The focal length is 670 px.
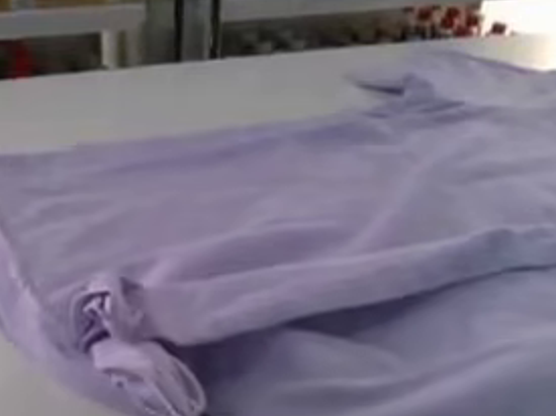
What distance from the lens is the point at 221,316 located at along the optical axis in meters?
0.25

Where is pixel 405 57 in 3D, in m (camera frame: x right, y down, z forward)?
(0.109, -0.133, 0.648)

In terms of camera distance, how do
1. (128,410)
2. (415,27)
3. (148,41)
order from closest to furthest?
1. (128,410)
2. (148,41)
3. (415,27)

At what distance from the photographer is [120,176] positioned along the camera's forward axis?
38.2 cm

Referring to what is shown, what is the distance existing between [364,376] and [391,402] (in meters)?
0.01

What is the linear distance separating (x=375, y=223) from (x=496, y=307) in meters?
0.07

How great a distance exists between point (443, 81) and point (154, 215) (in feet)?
1.06

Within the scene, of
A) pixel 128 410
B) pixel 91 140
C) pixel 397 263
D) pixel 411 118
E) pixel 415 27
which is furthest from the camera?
pixel 415 27

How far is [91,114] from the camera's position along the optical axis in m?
0.46

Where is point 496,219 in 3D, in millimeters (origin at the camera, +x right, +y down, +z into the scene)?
(112, 7, 383)

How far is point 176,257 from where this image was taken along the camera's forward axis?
0.959ft

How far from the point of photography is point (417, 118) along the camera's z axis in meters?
0.51

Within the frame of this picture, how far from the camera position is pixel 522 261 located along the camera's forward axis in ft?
1.10

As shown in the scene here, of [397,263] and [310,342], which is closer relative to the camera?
[310,342]

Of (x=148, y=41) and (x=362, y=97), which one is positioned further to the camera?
(x=148, y=41)

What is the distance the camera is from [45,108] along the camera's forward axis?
465mm

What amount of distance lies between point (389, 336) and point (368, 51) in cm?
41.8

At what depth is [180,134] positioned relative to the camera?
44.1 centimetres

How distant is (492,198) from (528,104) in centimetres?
18.9

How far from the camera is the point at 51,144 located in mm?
414

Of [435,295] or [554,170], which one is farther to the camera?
[554,170]

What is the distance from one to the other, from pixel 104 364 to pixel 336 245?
5.67 inches

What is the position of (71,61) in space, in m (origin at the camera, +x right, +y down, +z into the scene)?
(-0.384, -0.273, 1.219)
